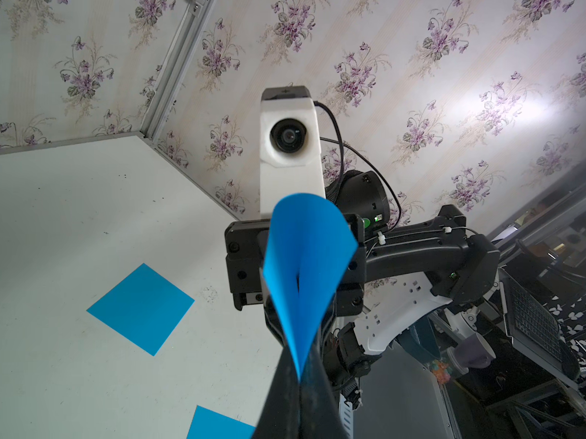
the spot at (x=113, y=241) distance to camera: 48.3 centimeters
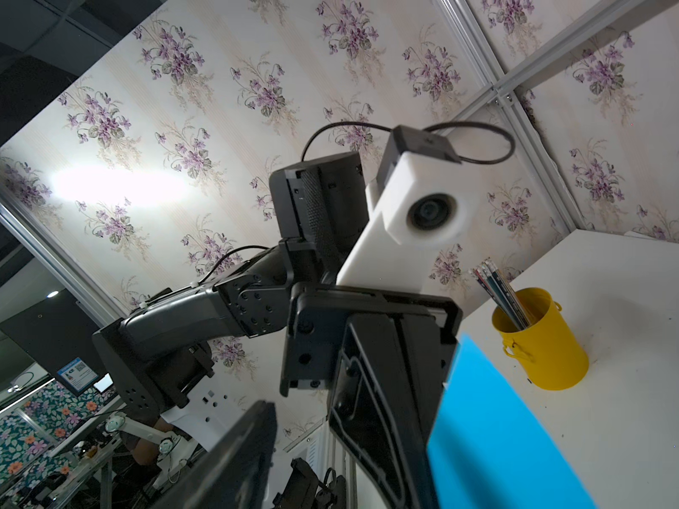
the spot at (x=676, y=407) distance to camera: 29.1 centimeters
